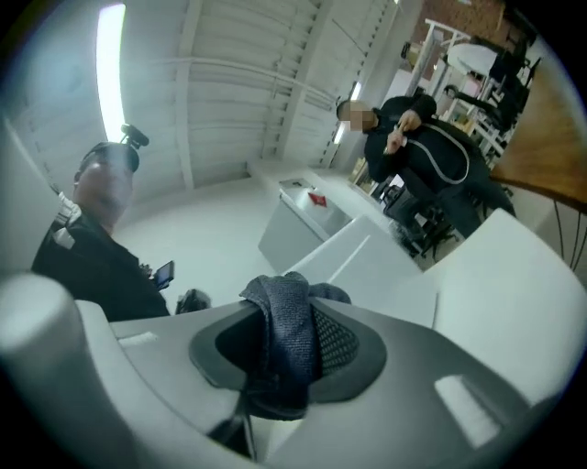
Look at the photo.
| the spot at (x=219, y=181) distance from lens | 1.82 m |
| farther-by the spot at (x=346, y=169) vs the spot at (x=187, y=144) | 1.99 m |
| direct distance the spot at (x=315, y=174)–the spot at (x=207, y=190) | 1.57 m |
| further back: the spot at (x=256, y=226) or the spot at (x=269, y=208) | the spot at (x=269, y=208) |
